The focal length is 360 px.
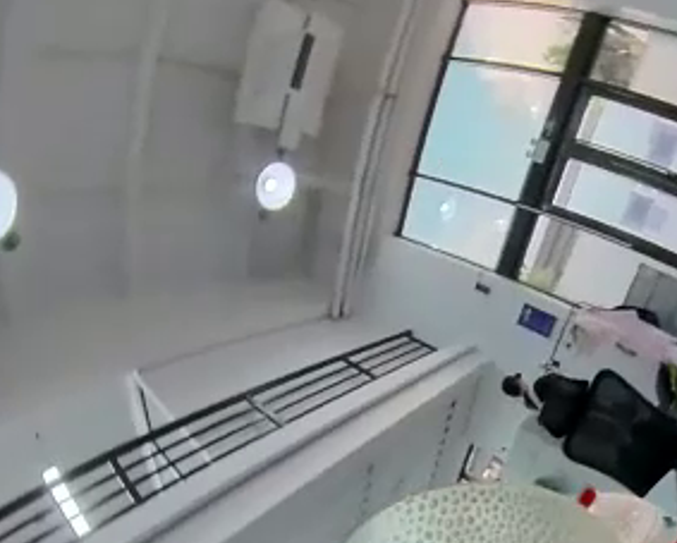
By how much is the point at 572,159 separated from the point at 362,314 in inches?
140.13

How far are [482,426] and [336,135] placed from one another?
4355 mm

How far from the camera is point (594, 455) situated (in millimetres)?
1186

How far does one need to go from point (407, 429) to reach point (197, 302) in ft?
10.765

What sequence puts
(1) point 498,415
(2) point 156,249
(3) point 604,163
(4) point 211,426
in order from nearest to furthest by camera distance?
(4) point 211,426 → (3) point 604,163 → (1) point 498,415 → (2) point 156,249

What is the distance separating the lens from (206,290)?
510.2cm

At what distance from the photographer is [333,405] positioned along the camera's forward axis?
2.864 meters

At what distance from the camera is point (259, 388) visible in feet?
11.230

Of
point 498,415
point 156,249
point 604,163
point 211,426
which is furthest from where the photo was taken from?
point 156,249

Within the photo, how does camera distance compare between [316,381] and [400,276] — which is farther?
[400,276]

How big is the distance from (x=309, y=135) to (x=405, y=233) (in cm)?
177.4

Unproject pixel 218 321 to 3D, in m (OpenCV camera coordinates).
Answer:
(-1.492, 0.565, 4.717)

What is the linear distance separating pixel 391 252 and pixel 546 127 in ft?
8.297

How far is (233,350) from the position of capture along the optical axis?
4.368m

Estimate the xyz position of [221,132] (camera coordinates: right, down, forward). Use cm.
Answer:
(-139.1, -161.9, 455.3)

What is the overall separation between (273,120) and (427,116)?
74.91 inches

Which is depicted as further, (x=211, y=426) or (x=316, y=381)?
(x=316, y=381)

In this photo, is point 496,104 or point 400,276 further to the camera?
point 400,276

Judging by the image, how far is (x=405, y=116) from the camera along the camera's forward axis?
493.7 cm

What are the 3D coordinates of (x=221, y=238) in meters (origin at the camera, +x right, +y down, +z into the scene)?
(-1.494, -0.453, 5.021)

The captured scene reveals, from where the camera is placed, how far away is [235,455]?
7.598ft

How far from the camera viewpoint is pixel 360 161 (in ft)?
16.107

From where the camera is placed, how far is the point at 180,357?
13.491 feet
